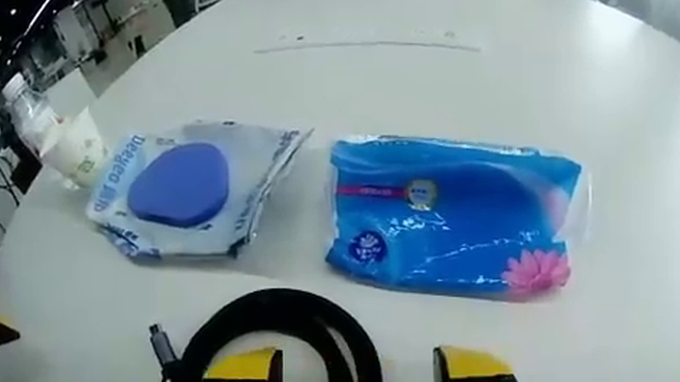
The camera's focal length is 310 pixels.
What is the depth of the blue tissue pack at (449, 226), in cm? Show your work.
True size ~ 7.7 cm
Edge pixels: (443, 292), (458, 141)
Size in the image = sqrt((458 - 443)**2 + (292 - 141)**2) = 152 px
Depth = focal length * true size / size in the image = 310 * 7.7 / 152 = 15.7 cm
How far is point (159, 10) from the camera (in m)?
2.629
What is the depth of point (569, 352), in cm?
11.8
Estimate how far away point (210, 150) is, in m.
0.214
